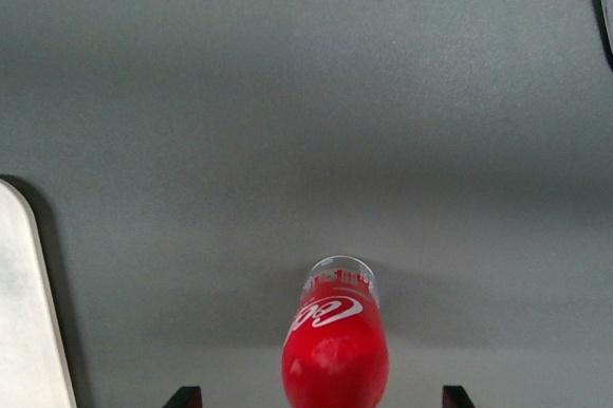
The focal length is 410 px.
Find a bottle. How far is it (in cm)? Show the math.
Pixel: (334, 356)
Edge pixels: (283, 381), (386, 381)
Apparent span = 386 - 283 = 103 px
True span ≈ 4.2 cm
Distance = focal length * true span / apparent span = 410 * 4.2 / 103 = 16.7 cm
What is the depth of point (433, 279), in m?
0.290
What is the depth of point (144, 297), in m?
0.297
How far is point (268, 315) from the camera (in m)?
0.299
